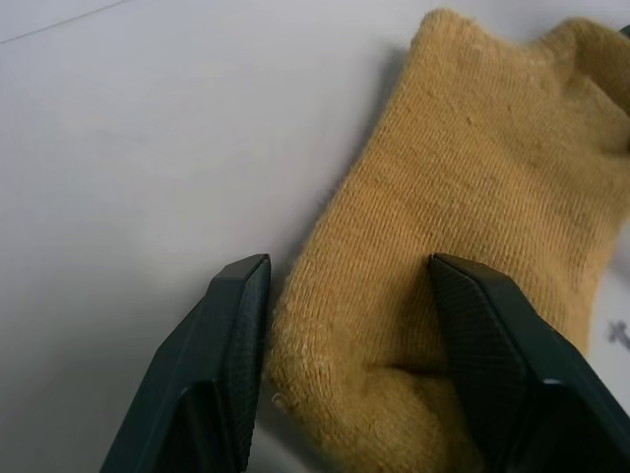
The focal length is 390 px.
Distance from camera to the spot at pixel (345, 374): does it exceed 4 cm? Yes
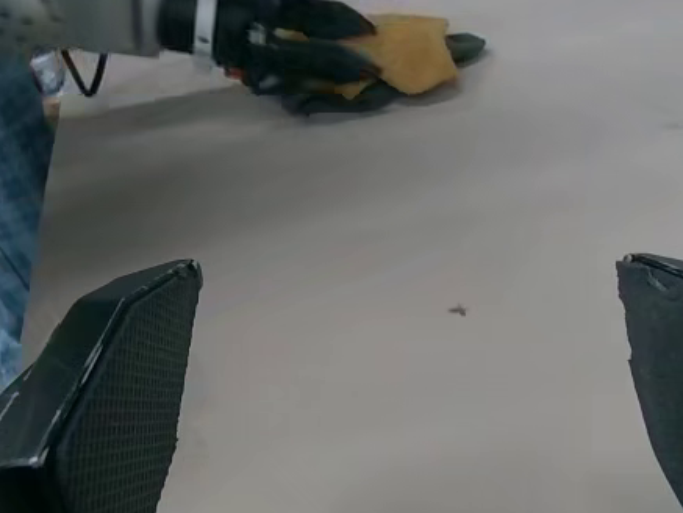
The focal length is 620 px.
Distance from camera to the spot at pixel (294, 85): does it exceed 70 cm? No
